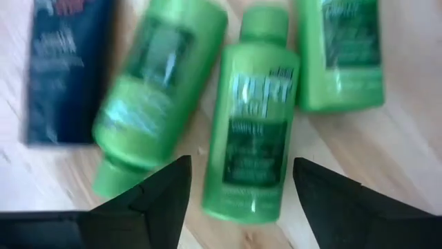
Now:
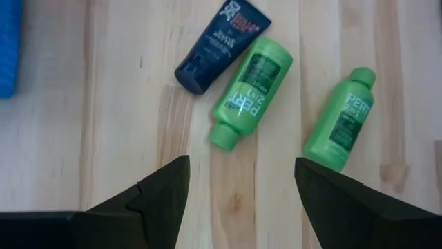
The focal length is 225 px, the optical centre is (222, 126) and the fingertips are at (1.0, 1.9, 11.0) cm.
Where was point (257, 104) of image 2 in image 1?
[157, 115]
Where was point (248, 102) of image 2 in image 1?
[140, 115]
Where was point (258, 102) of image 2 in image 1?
[159, 109]
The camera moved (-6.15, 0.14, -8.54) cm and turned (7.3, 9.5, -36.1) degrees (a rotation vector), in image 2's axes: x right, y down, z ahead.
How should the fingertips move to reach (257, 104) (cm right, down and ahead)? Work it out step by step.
Match in image 1: (157, 115)
Lens distortion: small
Without the rotation = (157, 115) rotated by (-7.3, -9.5, 36.1) degrees = (129, 92)
Shift in x = 129 − 257 = -128 px
Pixels from centre = 129 − 222 = -93 px
Depth = (focal length × move right − pixels from centre × move ahead) / shift = (225 × (-6.15) − (-93) × (-8.54)) / (-128) = (-1383.75 − 794.22) / (-128) = -2177.97 / (-128) = 17.0 cm
Right of the camera = (x − centre x) × depth / focal length = (257 − 222) × 17.0 / 225 = 2.6 cm
Down from the camera = (y − centre y) × depth / focal length = (104 − 126) × 17.0 / 225 = -1.7 cm
Offset = (right, down, depth) − fingertips = (2.6, -1.7, 17.0) − (1.0, 1.9, 11.0) = (1.6, -3.6, 6.0) cm
Between the fingers? no
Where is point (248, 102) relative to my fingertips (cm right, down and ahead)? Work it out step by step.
Match in image 1: (140, 115)
Lens distortion: small
Without the rotation = (140, 115) rotated by (-7.3, -9.5, 36.1) degrees = (114, 81)
Shift in x = 114 − 248 = -134 px
Pixels from centre = 114 − 222 = -108 px
Depth = (focal length × move right − pixels from centre × move ahead) / shift = (225 × (-6.15) − (-108) × (-8.54)) / (-134) = (-1383.75 − 922.32) / (-134) = -2306.07 / (-134) = 17.2 cm
Right of the camera = (x − centre x) × depth / focal length = (248 − 222) × 17.2 / 225 = 2.0 cm
Down from the camera = (y − centre y) × depth / focal length = (102 − 126) × 17.2 / 225 = -1.8 cm
Offset = (right, down, depth) − fingertips = (2.0, -1.8, 17.2) − (1.0, 1.9, 11.0) = (1.0, -3.7, 6.2) cm
Between the fingers? no
